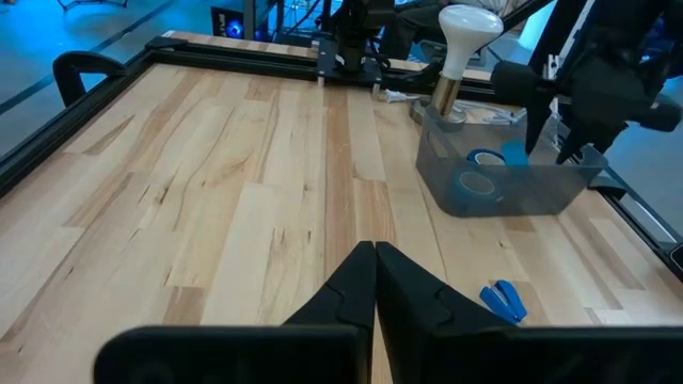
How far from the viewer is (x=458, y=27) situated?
0.484m

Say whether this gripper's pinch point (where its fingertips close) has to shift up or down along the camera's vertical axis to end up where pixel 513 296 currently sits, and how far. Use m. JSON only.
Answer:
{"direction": "down", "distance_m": 0.073}

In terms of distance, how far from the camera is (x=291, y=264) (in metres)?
0.329

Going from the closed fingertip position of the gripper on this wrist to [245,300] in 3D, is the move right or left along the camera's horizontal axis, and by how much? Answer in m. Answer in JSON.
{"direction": "left", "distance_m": 0.093}

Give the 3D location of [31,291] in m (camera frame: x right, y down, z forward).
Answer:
(-0.249, 0.077, 0.273)

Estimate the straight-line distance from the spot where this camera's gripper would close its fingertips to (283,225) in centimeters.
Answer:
26.7

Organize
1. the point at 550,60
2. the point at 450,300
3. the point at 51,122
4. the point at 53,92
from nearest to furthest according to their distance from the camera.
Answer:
1. the point at 450,300
2. the point at 51,122
3. the point at 550,60
4. the point at 53,92

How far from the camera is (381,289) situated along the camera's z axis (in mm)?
89

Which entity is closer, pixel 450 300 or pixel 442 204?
pixel 450 300

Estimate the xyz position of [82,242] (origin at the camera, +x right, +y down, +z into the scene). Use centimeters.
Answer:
(-24.0, 4.4, 31.5)

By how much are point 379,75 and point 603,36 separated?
1.273ft

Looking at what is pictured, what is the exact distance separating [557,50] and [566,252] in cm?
43.7

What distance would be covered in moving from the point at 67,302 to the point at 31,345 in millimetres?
34

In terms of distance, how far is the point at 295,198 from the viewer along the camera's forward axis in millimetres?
401

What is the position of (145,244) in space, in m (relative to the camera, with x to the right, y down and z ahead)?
(-0.186, 0.046, 0.322)

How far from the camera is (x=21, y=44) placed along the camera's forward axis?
256.1cm

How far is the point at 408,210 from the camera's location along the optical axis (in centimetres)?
41.1

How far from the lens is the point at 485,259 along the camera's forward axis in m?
0.366

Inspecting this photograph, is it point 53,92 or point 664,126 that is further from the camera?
point 53,92

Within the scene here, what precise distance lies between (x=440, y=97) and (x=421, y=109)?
4.1 cm

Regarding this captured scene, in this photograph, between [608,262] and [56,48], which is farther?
[56,48]

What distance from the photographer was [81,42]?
2.759 metres

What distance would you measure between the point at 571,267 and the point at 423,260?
17.0 centimetres

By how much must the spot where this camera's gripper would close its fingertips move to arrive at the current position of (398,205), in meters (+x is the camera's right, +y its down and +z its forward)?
(0.056, -0.007, 0.306)

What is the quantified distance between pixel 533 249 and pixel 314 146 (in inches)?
11.99

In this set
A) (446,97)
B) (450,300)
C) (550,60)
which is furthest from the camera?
(550,60)

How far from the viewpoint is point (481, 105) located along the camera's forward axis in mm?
684
